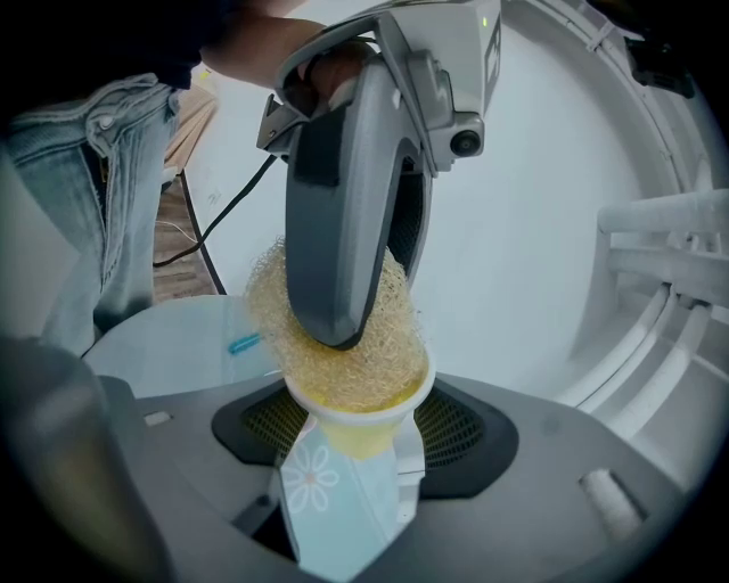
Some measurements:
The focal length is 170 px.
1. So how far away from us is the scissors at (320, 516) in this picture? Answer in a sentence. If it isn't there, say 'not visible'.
not visible
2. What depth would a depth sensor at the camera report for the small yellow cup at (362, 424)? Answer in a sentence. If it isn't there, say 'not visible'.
I'd say 4.4 cm.
